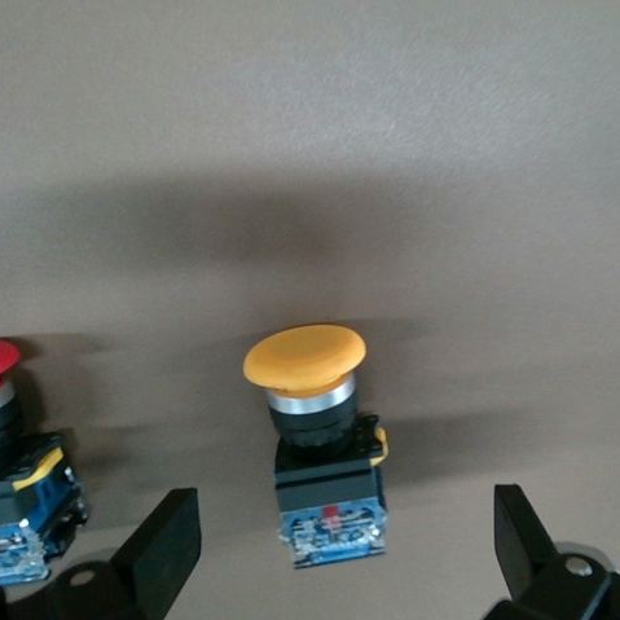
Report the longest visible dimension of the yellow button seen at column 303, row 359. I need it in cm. 4.0 cm.
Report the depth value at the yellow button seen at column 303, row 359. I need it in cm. 16.2 cm.
